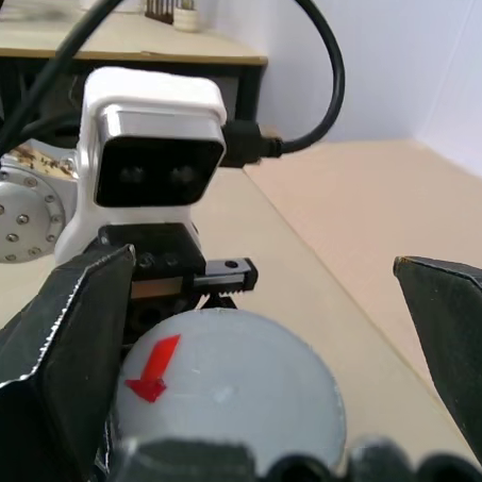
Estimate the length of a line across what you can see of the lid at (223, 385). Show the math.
True size: about 5.1 cm
Endpoints: (123, 364), (343, 412)
Size in the image = sqrt((343 - 123)^2 + (412 - 364)^2) = 225 px
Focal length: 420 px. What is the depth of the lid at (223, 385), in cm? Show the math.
Depth = focal length * true size / size in the image = 420 * 5.1 / 225 = 9.5 cm
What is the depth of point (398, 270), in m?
0.101
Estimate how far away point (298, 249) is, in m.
0.473
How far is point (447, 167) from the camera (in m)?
0.771
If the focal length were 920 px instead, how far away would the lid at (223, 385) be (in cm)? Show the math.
Depth = focal length * true size / size in the image = 920 * 5.1 / 225 = 20.9 cm
